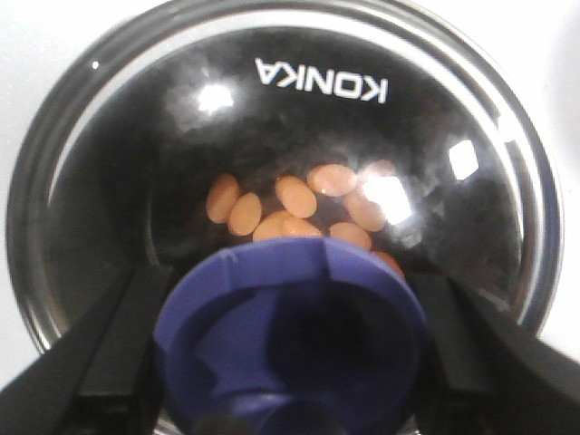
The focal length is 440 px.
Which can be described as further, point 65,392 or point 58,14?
point 58,14

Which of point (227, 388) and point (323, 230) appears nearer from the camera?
point (227, 388)

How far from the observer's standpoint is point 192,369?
0.288 feet

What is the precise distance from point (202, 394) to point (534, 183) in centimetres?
13.7

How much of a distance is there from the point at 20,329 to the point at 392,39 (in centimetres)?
24.9

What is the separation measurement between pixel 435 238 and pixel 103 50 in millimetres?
159

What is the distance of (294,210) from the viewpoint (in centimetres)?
22.8

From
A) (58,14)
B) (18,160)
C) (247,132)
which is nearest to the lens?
(18,160)

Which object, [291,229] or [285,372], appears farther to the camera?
[291,229]

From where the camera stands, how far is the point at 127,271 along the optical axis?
3.83 inches

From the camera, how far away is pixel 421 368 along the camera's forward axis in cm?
8.9

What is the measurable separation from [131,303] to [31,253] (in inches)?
3.49

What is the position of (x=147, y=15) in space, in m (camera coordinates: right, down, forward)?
(-0.052, -0.066, 0.163)

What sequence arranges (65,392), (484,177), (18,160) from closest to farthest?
1. (65,392)
2. (18,160)
3. (484,177)

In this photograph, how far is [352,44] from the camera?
17.7 centimetres

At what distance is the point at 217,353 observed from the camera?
0.088 m

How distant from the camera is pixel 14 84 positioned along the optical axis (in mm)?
237

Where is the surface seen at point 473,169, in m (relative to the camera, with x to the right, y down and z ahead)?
(0.077, -0.012, 0.189)

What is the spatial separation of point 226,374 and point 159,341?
0.015 meters

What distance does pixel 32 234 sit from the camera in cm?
15.6

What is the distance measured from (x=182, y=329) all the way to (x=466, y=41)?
14.3 centimetres

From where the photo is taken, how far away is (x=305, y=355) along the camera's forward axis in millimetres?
89

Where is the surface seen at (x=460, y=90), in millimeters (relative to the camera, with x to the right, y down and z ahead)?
(64, -40, 168)
